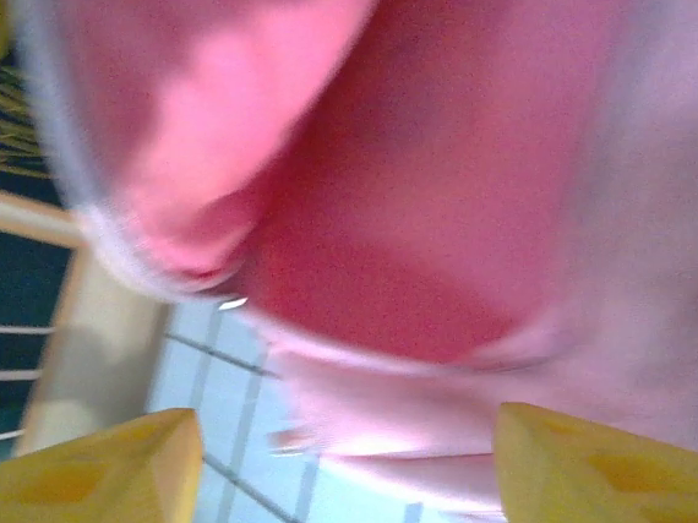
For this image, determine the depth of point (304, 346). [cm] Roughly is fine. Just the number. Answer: 19
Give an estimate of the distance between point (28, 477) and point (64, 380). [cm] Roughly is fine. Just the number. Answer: 64
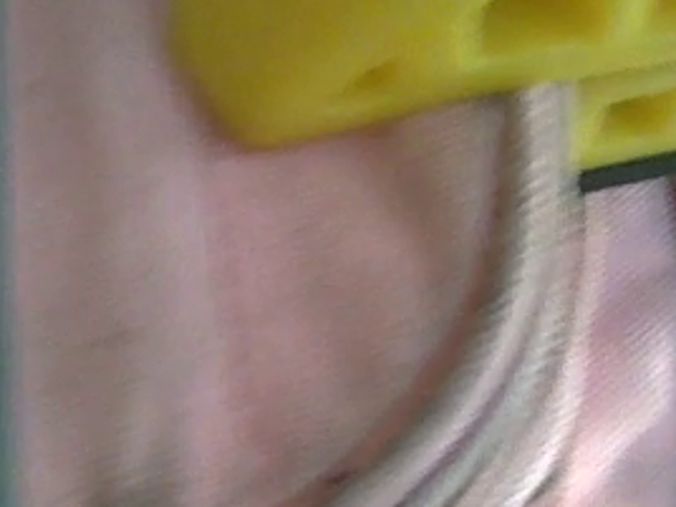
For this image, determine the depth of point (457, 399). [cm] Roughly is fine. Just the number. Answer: 8
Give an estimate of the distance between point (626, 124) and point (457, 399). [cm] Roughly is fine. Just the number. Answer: 4
